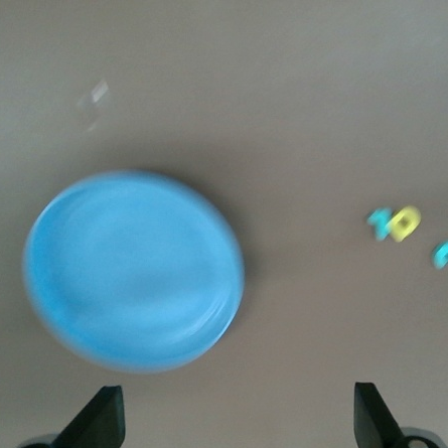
Please estimate the fingertips' distance from the blue plate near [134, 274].
A. 138 mm
B. 77 mm
C. 248 mm
C
